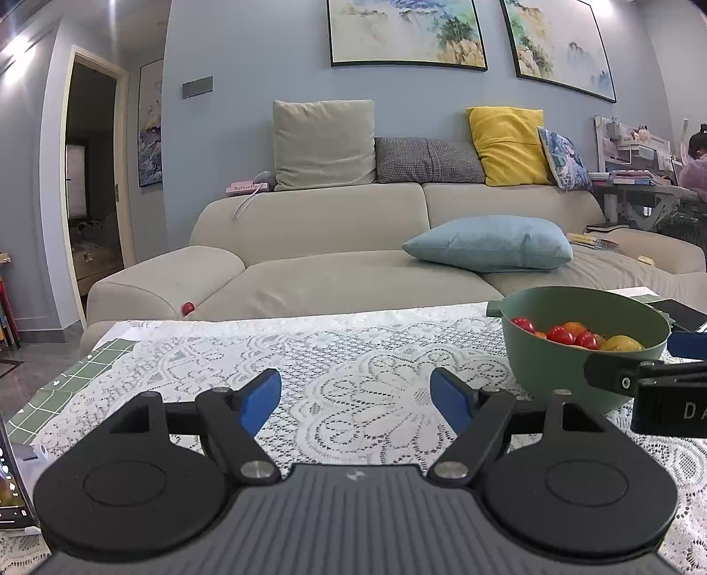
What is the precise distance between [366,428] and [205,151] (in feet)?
5.104

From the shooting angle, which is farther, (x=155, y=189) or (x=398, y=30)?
(x=155, y=189)

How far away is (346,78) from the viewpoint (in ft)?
4.322

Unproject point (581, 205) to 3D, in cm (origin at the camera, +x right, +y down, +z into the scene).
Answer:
(112.2, -44.7, 131.2)

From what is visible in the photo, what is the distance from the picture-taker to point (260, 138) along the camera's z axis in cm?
137.4

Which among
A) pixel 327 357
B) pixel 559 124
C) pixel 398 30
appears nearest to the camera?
pixel 327 357

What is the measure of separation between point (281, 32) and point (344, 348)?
1.636 metres

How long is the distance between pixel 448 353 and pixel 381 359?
0.287 feet

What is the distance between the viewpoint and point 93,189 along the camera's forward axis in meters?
3.333

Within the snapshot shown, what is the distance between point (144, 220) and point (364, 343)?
2.764 m

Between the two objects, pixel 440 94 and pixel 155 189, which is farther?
pixel 155 189

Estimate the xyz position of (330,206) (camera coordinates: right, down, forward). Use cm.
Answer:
(-10.2, -35.6, 128.3)

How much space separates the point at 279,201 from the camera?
1.291 meters

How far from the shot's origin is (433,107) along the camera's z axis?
136.7 centimetres

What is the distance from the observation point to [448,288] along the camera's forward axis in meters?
0.705

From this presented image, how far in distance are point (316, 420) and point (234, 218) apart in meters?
1.162

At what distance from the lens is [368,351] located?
0.431 metres

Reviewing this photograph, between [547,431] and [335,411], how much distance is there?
0.263 m

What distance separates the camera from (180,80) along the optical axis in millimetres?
1265

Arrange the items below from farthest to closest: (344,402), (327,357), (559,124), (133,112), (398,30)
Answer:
(133,112)
(559,124)
(398,30)
(327,357)
(344,402)

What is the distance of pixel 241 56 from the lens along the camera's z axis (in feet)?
4.123

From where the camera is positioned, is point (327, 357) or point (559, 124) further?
point (559, 124)

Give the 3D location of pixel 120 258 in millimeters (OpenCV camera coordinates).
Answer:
(-2443, -380, 2775)
